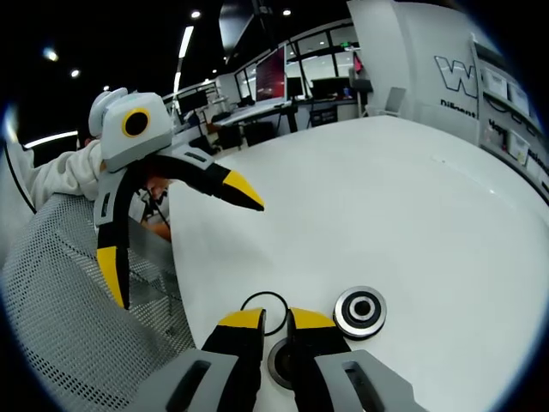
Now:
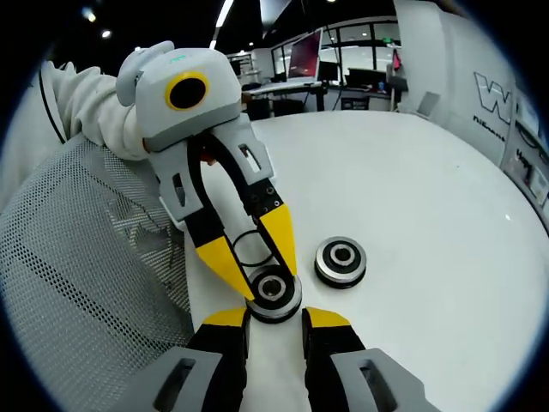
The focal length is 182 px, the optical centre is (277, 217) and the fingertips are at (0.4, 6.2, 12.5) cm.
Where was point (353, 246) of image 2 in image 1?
[372, 296]
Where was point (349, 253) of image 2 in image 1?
[369, 305]
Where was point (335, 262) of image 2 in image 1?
[356, 318]
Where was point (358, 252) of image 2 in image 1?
[378, 302]
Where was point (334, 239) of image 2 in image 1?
[351, 292]
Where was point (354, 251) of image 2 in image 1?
[373, 301]
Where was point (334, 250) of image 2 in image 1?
[353, 304]
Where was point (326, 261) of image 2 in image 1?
[346, 318]
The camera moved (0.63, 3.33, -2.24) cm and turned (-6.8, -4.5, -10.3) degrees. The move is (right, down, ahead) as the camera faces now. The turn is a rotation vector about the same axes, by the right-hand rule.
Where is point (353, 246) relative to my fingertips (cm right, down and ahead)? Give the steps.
In image 1: (372, 296)
Lens distortion: too large to triangulate
Depth: about 13.8 cm
Right of the camera: about 6.2 cm
Down from the camera: about 2.4 cm
Offset = (right, down, depth) - fingertips = (6.2, 2.4, 13.8) - (0.4, 6.2, 12.5) = (5.8, -3.8, 1.3) cm
Between the fingers? no
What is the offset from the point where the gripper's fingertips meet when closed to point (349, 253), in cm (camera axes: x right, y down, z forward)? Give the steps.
In image 1: (369, 305)
Lens distortion: too large to triangulate
Depth: about 13.4 cm
Right of the camera: about 5.7 cm
Down from the camera: about 2.9 cm
Offset = (right, down, depth) - fingertips = (5.7, 2.9, 13.4) - (0.4, 6.2, 12.5) = (5.3, -3.3, 0.9) cm
Between the fingers? no
